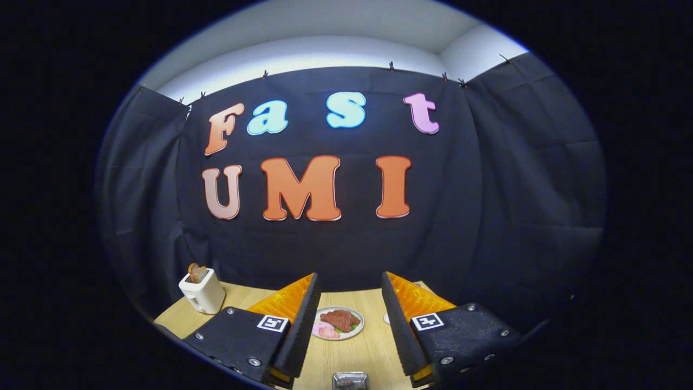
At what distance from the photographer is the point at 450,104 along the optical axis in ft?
2.312

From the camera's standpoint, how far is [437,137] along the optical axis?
0.727 m

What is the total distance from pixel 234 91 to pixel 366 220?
1160mm

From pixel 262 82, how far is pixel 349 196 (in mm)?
906

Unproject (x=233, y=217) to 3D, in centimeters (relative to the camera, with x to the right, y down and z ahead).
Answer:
(-60.9, 9.2, 76.9)

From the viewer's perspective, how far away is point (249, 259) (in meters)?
0.795

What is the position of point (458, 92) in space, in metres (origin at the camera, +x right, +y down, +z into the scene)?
(0.616, -0.715, 0.680)

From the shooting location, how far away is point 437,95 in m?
0.697

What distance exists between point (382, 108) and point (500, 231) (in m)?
0.890

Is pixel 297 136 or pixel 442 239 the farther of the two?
pixel 442 239

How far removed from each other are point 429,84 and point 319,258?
1.192 metres

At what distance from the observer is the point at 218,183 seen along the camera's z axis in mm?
745

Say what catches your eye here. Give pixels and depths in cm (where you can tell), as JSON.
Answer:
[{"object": "pale wooden table", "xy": [335, 352]}, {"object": "black cloth wall", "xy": [514, 189]}, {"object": "round white plate", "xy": [354, 331], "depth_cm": 41.1}, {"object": "small shiny metal container", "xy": [350, 380]}, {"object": "pink slice", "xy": [325, 330], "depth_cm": 42.2}, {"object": "white toaster", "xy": [203, 292]}]

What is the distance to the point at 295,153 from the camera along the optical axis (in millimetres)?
731

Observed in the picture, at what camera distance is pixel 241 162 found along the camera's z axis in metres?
0.733

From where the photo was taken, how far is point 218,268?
2.709 feet
